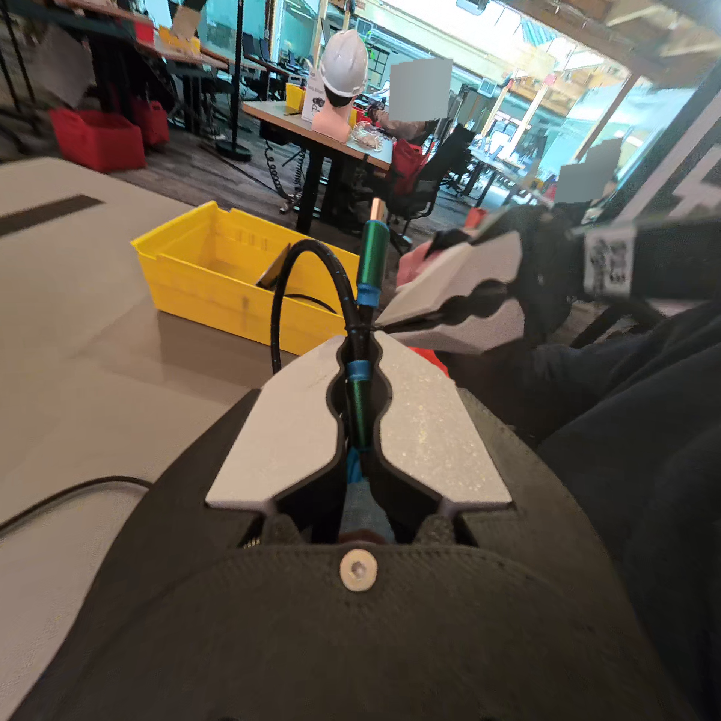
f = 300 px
**Question:** How far does the camera sit from pixel (466, 4)? (Unit: meters) Leave out the unit.
**Answer:** 4.87

**Question:** Tell me the distance from the camera to pixel (228, 185). (Unit: meters) Leave out the unit.
**Answer:** 2.70

**Question:** nearer the camera? pixel (185, 37) or pixel (407, 507)
**Answer:** pixel (407, 507)

**Question:** the depth at pixel (573, 450)? (Unit: meters) Leave out the unit.
**Answer:** 0.29

**Question:** Check if pixel (401, 418) is closer to camera than pixel (534, 251).
**Answer:** yes

**Question:** Pixel (228, 185) from pixel (466, 4), distance? (Unit: meters) Leave out the unit.
**Answer:** 5.52

**Question:** How far are pixel (407, 507) and pixel (401, 418) from each other? (Unit: meters) Leave out the unit.
**Answer:** 0.02

**Question:** I want to know how far pixel (185, 37) is from pixel (534, 251). (Unit: meters) Leave out the unit.
**Answer:** 4.06

